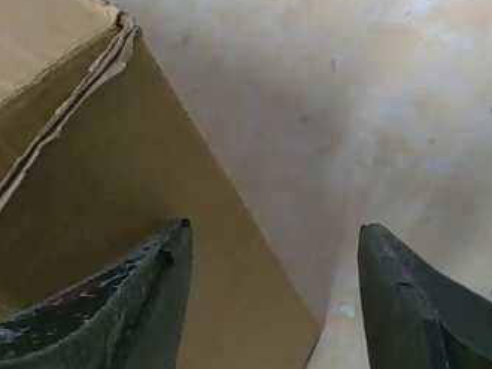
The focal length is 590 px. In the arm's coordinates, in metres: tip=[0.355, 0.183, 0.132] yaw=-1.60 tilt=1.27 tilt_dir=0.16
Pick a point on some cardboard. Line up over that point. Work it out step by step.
Cardboard: at (3, 112)
Where the gripper would land: (413, 292)
Gap right in the picture ≈ -0.023 m
Gap up in the picture ≈ 0.016 m
Picture right, in the arm's axes = (cos(yaw), sin(yaw)) = (cos(-1.60), sin(-1.60)) = (-0.029, -1.000)
Picture up, in the arm's axes = (-sin(yaw), cos(yaw)) = (1.000, -0.029)
Move = gap right × picture right + gap up × picture up = -0.023 × (-0.029, -1.000) + 0.016 × (1.000, -0.029) = (0.017, 0.023) m
New position = tip + move = (0.355, 0.183) + (0.017, 0.023) = (0.372, 0.206) m
Length of the move = √(0.017² + 0.023²) = 0.029 m
Lined up to begin with (within 0.02 m)? 0.029 ≥ 0.02, so no
